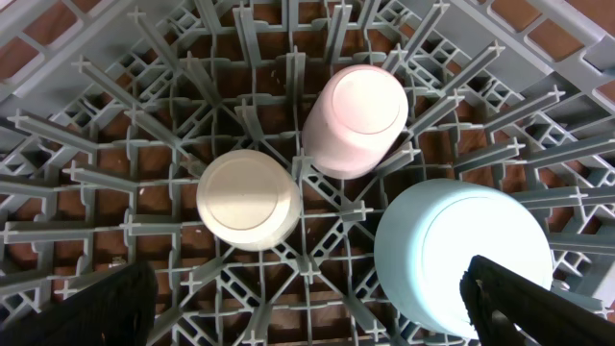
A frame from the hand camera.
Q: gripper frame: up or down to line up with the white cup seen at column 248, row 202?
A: down
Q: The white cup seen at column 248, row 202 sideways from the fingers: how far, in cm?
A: left 3.4 centimetres
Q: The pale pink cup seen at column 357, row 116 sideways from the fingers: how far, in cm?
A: right 3.4 centimetres
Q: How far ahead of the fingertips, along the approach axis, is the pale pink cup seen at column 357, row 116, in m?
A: about 0.126 metres
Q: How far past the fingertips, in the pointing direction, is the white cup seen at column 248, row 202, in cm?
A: about 9.1 centimetres
